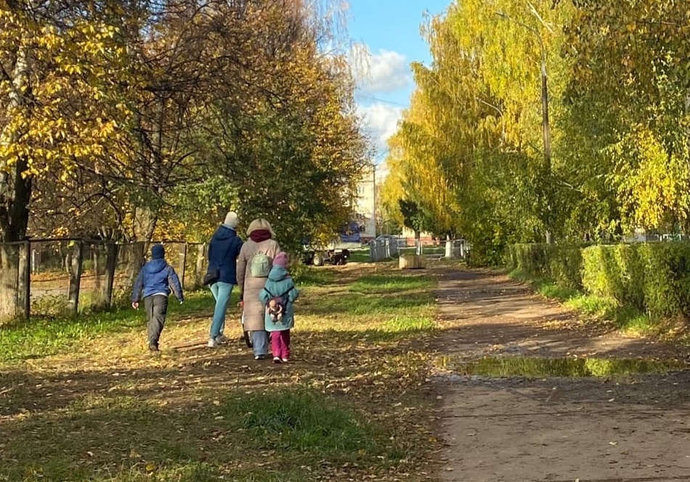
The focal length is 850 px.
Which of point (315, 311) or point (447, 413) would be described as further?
point (315, 311)

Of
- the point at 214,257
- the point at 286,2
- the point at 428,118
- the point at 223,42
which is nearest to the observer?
the point at 214,257

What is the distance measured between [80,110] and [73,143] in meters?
1.11

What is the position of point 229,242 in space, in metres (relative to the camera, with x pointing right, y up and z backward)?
(-1.61, -0.02, -11.84)

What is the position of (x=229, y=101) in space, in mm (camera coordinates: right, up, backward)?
(-2344, 2821, -17234)

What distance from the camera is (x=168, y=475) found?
5.27 meters

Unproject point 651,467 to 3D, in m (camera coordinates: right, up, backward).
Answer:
(2.00, -1.48, -5.56)

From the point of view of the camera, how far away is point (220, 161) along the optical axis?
68.5 ft

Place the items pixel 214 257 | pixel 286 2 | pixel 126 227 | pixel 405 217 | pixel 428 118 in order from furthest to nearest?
pixel 405 217, pixel 428 118, pixel 286 2, pixel 126 227, pixel 214 257

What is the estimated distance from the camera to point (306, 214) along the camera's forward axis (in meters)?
28.8

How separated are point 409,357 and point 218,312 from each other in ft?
8.95

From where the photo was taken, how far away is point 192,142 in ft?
65.4

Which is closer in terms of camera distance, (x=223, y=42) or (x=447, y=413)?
(x=447, y=413)

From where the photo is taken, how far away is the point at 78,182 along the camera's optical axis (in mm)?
16438

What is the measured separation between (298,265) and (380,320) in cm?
1888

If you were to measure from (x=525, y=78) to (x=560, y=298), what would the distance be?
1346cm

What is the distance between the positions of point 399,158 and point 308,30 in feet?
74.0

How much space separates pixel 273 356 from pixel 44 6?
7618 mm

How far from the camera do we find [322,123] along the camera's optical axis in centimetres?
3403

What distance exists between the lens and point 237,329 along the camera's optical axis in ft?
48.8

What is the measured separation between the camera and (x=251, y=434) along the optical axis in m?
6.52

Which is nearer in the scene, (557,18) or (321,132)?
(557,18)

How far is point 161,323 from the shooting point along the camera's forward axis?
11641 mm
